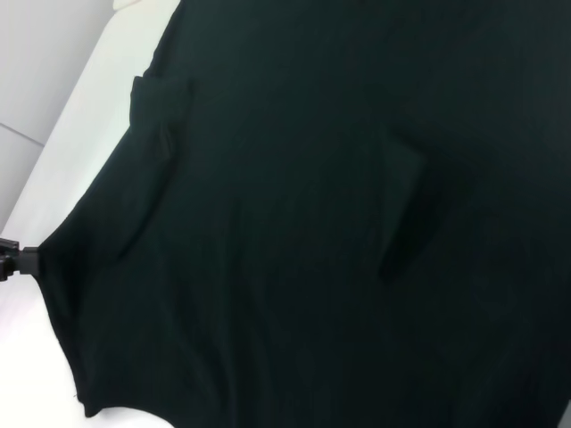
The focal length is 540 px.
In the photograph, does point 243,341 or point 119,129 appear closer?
point 243,341

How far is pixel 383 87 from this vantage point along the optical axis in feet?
1.086

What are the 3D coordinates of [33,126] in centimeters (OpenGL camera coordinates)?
(-39.0, 13.6, -82.7)

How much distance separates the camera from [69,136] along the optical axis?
2.337 feet

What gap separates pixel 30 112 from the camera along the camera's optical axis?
0.821m

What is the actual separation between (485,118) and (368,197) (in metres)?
0.074

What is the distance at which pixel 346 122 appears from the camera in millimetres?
342

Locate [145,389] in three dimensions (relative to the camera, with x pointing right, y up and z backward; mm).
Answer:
(-102, -122, -383)

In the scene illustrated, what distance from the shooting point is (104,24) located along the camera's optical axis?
86.5 cm

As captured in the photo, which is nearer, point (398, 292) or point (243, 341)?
point (398, 292)

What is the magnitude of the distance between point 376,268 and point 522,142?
93mm

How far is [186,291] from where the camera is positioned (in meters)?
0.393

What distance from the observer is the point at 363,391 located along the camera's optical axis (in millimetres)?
260

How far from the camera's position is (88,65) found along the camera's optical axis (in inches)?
30.66

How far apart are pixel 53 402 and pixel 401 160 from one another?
0.354 metres

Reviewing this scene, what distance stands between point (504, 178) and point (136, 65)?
51.3 centimetres

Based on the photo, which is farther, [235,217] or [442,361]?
[235,217]

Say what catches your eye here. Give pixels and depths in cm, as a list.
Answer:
- shirt [312,223]: 32.9 cm
